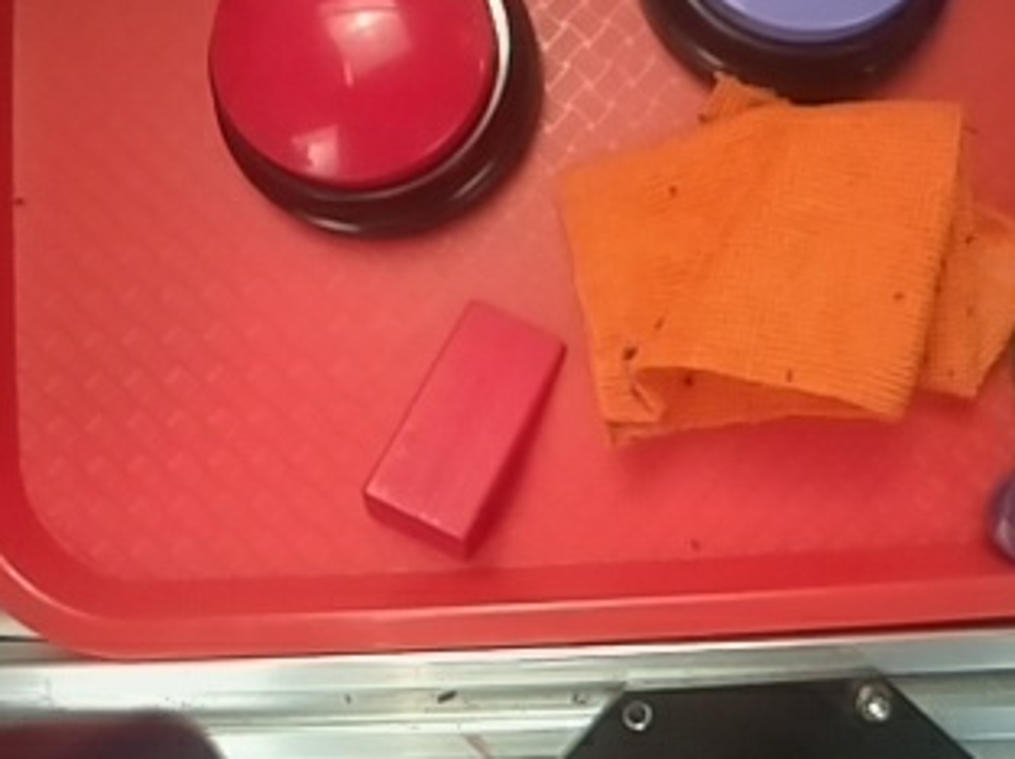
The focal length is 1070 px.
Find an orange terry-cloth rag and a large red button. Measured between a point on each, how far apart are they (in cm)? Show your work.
Orange terry-cloth rag: pixel (789, 264), depth ≈ 25.4 cm
Large red button: pixel (361, 60), depth ≈ 26.6 cm
Gap in the image plane ≈ 11.8 cm
Depth gap = 26.6 − 25.4 = 1.2 cm
Distance = √(gap in the image plane² + depth gap²) = √(11.8² + 1.2²) = 11.9 cm
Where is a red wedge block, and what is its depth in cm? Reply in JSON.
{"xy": [468, 426], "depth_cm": 29.1}
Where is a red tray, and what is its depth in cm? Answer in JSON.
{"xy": [79, 92], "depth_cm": 30.5}
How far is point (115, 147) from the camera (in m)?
0.305
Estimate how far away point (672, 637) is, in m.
0.292
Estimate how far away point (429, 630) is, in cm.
28.8
